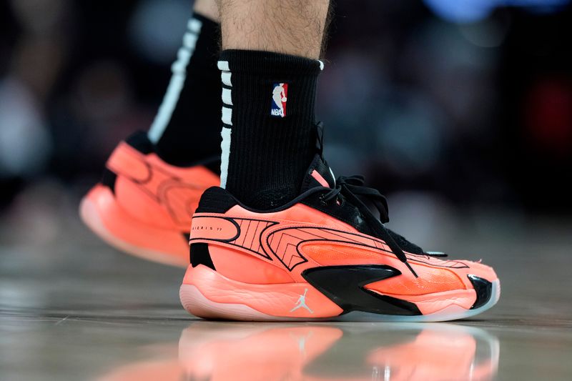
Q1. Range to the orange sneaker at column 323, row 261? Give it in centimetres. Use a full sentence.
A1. The z-distance from the camera to the orange sneaker at column 323, row 261 is 119.0 centimetres.

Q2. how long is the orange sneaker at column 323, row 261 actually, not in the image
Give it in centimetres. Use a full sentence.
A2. In the real world, the longest dimension of the orange sneaker at column 323, row 261 is about 32.0 centimetres.

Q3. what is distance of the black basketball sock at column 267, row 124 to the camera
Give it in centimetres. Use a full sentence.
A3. The black basketball sock at column 267, row 124 appears at a camera distance of 120.2 centimetres.

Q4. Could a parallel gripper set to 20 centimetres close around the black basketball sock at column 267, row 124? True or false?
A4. true

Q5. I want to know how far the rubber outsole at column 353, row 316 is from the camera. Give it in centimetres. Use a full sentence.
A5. From the lens, the rubber outsole at column 353, row 316 is about 120.9 centimetres away.

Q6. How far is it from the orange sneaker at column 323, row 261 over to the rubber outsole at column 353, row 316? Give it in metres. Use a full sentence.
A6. The estimated distance from the rubber outsole at column 353, row 316 to the orange sneaker at column 323, row 261 is 0.069 metres.

